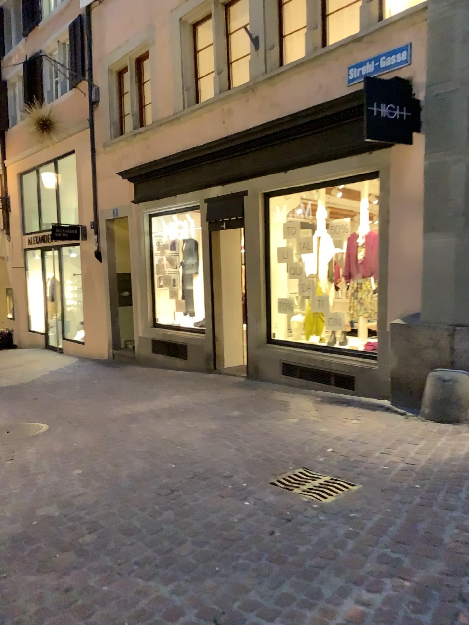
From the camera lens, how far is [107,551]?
2.60 meters

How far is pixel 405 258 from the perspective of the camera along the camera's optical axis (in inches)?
194

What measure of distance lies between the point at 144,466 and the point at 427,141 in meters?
3.73

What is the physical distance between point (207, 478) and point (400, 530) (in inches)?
54.9

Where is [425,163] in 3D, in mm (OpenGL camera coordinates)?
(1750, 1299, -4742)

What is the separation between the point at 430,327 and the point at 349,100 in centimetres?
227

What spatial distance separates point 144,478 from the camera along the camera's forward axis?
3688 millimetres

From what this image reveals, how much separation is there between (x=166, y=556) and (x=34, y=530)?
2.87 feet

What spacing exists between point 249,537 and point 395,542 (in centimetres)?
73

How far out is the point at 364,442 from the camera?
13.5 feet

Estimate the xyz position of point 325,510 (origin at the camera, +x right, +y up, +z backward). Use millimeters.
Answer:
(523, -1172, -2971)

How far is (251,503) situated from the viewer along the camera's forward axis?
312 centimetres

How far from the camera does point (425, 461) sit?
3.64 meters

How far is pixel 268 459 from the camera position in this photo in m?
3.92

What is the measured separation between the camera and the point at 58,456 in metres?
4.31

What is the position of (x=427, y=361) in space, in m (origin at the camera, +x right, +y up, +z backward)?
(1.76, -0.51, -4.72)

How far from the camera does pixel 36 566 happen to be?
8.20ft
